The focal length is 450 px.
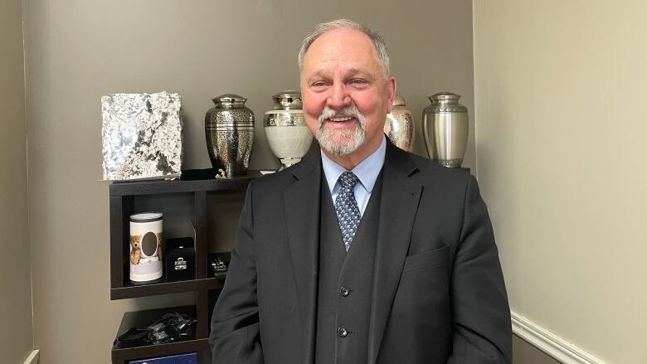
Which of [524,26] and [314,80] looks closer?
[314,80]

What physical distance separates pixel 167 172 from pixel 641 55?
4.76 ft

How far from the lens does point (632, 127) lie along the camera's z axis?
49.9 inches

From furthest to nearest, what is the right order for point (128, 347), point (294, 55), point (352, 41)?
point (294, 55), point (128, 347), point (352, 41)

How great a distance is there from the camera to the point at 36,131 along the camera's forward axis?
1.62 meters

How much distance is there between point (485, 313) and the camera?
3.58 ft

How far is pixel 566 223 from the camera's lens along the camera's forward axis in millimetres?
1521

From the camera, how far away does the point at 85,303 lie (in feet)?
5.57

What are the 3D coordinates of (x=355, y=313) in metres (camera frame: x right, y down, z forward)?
(0.08, 0.31, 1.08)

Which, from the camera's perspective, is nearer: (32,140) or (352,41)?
(352,41)

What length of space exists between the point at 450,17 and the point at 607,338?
1416 mm

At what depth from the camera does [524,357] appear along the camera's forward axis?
5.82ft

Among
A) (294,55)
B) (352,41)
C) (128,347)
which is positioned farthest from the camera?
(294,55)

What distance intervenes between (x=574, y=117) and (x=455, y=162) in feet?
1.47

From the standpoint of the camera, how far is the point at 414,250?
1.12 meters

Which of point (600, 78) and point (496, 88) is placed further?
point (496, 88)

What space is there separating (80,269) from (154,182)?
0.51 meters

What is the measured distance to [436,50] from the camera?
2033mm

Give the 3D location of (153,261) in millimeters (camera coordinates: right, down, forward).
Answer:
(-568, 265, 1512)

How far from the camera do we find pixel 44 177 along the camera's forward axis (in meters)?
1.63

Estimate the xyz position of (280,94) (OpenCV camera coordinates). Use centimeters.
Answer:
(-15, -31, 163)

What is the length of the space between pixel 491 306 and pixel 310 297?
0.44m

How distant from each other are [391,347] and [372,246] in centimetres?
24
